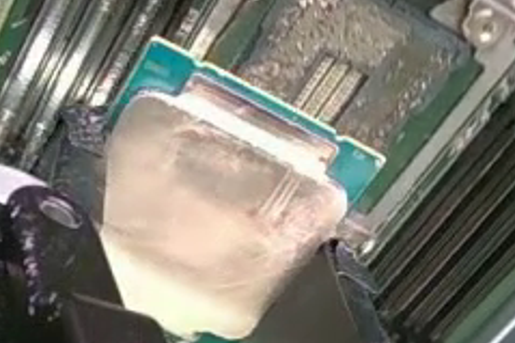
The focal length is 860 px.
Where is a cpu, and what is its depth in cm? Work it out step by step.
Position in the image: (212, 190)
Endpoints: (104, 150), (305, 258)
Apparent size = √((305 − 104)² + (258 − 150)²) = 228 px
Real size ≈ 4.0 cm
Distance from the camera = focal length × real size ÷ apparent size = 860 × 4.0 ÷ 228 = 15.1 cm
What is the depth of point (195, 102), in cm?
13.5
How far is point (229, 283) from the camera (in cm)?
15.4
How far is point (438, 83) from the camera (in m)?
0.224
